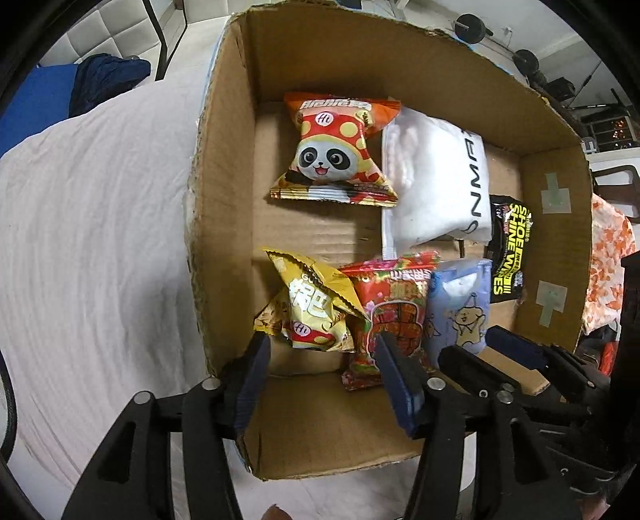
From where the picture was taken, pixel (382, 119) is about 5.6 inches away.
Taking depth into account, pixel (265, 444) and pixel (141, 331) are 5.7 inches apart.
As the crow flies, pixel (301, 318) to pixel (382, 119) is 5.6 inches.
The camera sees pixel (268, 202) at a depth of 7.1 inches.
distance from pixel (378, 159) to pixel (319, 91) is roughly 2.8 inches
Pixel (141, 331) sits 6.8 inches from the camera.
